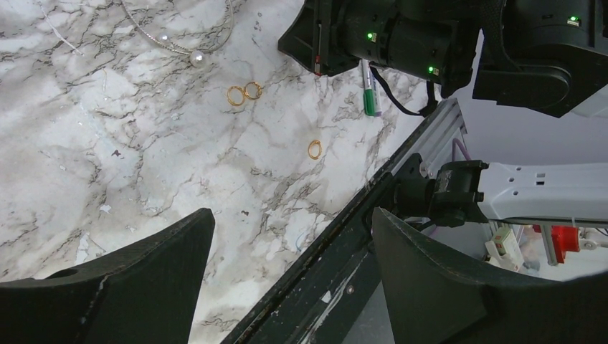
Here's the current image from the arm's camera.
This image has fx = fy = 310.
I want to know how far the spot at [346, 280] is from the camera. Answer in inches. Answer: The camera is 17.4 inches from the spot at [346, 280].
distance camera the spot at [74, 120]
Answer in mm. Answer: Around 242 millimeters.
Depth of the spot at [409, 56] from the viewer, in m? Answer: The spot at [409, 56] sits about 0.243 meters away.
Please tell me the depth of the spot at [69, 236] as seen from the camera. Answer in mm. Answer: Roughly 238 millimeters from the viewpoint.
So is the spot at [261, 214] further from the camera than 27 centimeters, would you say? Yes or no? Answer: Yes
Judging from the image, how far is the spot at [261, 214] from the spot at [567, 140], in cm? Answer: I'd say 62.0 centimeters.
